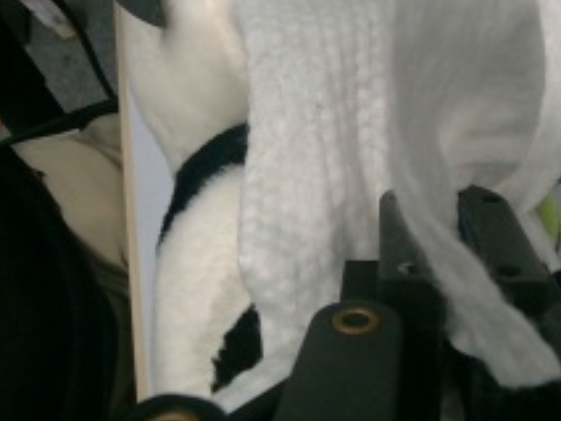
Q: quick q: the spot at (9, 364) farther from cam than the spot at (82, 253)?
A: No.
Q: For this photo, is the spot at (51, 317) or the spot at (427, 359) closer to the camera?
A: The spot at (427, 359).
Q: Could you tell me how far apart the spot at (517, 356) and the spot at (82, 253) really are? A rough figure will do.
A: 361mm.
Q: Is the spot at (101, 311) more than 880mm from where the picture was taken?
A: No.
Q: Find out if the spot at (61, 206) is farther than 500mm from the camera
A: No.
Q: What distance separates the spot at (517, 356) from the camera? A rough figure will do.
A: 65mm.
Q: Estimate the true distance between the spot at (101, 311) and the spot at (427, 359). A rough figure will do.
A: 333mm.
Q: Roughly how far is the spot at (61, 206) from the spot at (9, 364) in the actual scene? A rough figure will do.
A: 107mm.
